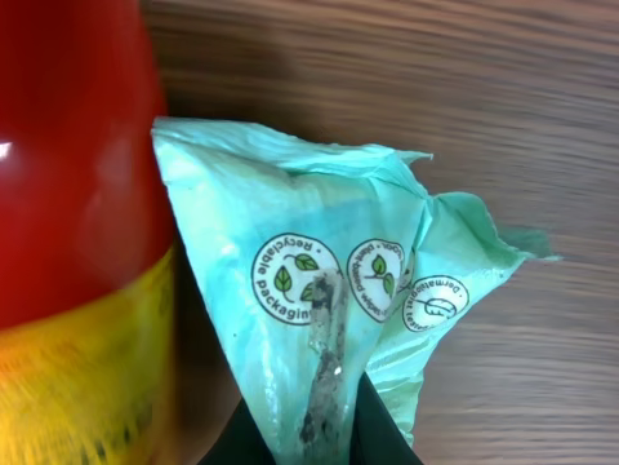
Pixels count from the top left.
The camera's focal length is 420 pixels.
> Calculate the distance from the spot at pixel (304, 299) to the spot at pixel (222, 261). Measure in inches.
0.6
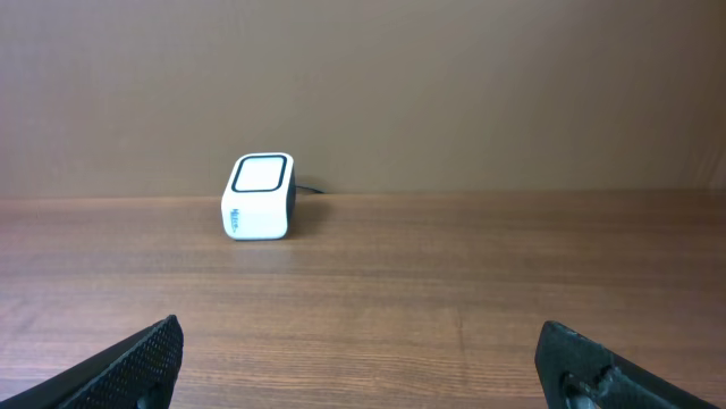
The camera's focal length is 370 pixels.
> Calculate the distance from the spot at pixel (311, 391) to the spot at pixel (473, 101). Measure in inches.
17.9
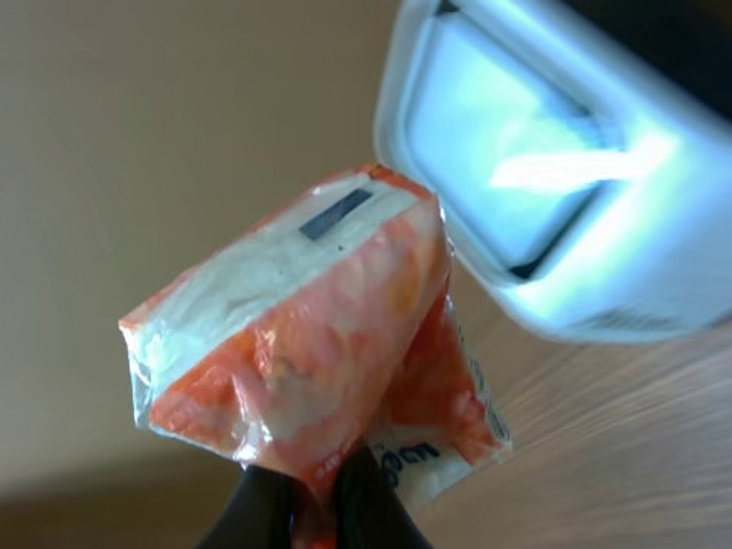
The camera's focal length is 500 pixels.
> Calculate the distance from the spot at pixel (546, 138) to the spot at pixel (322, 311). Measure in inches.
3.7
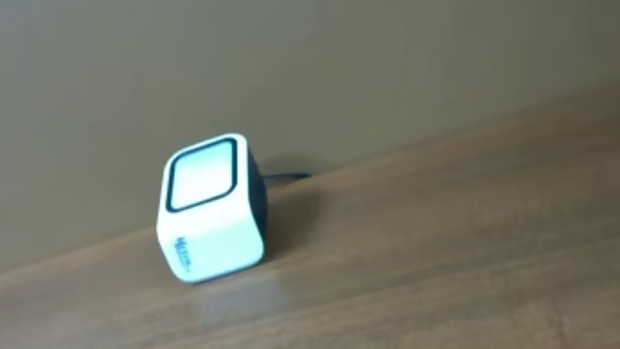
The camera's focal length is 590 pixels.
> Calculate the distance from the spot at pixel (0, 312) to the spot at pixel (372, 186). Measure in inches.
16.4
